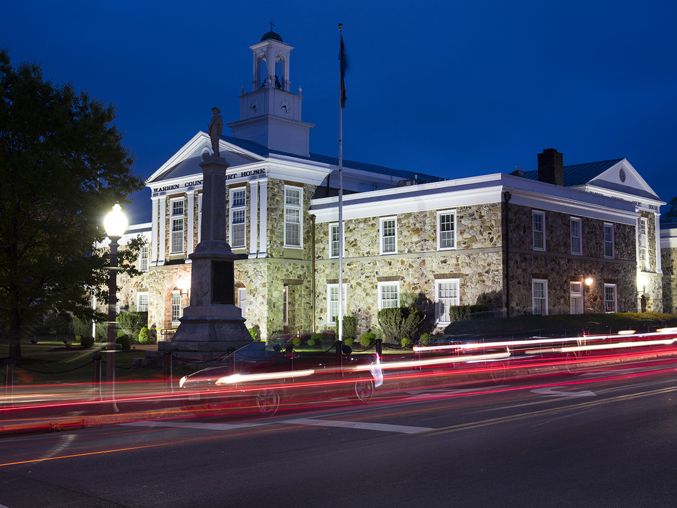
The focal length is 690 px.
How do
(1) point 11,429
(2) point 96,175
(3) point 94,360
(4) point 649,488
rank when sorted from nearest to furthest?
(4) point 649,488, (1) point 11,429, (3) point 94,360, (2) point 96,175

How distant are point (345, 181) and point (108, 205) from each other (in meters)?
18.6

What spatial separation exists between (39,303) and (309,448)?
60.4 feet

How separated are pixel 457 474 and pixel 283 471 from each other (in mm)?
2040

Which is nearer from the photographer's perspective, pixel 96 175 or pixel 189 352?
pixel 189 352

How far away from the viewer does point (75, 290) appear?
80.6 feet

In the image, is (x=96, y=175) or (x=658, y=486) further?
(x=96, y=175)

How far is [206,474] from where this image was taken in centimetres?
821

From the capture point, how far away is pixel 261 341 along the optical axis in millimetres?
14759

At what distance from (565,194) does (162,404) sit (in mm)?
27063

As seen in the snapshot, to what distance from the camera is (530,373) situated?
76.2ft

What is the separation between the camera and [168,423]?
13.2 m

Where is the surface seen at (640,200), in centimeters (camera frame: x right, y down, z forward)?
(2080, -369, 4802)

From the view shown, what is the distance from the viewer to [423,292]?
3438 centimetres

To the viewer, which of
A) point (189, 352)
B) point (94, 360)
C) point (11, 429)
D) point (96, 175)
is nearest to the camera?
point (11, 429)

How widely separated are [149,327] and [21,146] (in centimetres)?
1999

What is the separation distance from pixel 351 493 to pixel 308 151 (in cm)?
4095

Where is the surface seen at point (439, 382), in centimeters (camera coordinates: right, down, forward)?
(306, 392, 2119)

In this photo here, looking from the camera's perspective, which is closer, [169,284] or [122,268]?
[122,268]

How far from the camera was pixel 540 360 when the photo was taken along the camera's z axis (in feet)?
73.3

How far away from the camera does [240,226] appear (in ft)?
129

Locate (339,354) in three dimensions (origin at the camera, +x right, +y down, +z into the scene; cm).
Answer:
(3, 221, 1533)

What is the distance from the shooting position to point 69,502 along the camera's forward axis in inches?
275
